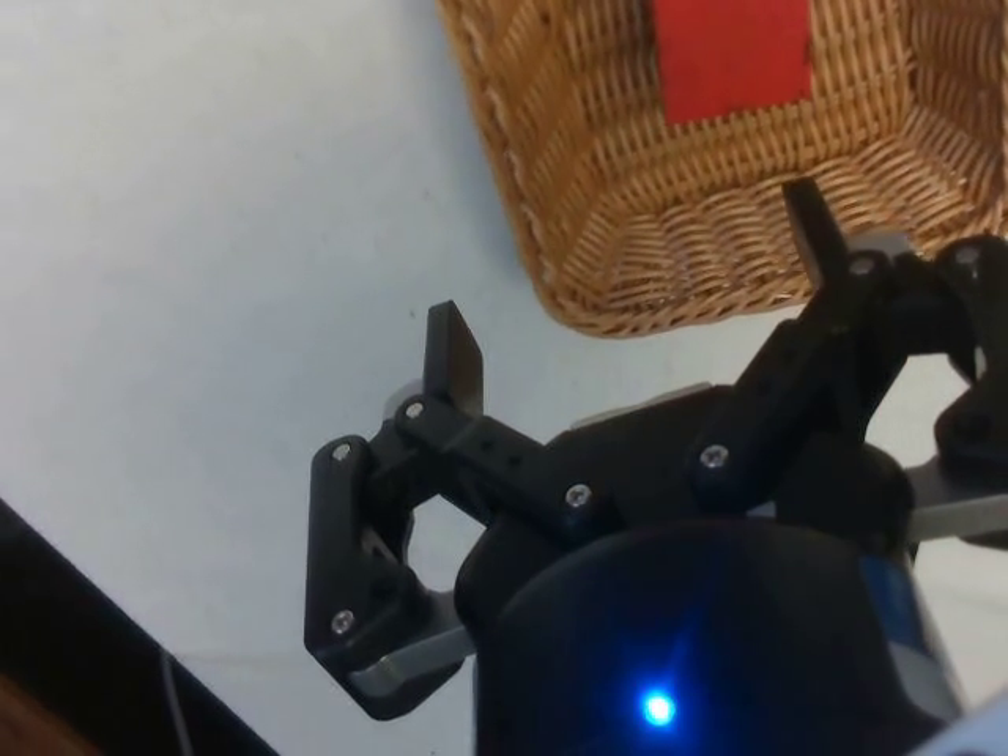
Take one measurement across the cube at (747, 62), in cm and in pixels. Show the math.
Actual size ≈ 5.0 cm
Opposite edges: (659, 62), (810, 62)
Size in the image = 810 - 659 = 151 px
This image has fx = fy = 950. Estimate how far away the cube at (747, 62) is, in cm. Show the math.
Depth = focal length · actual size / size in the image = 950 · 5.0 / 151 = 31.5 cm
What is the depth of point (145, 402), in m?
0.527
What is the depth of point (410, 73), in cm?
39.7
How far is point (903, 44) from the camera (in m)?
0.372
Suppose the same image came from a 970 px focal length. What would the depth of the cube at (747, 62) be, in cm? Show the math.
Depth = focal length · actual size / size in the image = 970 · 5.0 / 151 = 32.1 cm
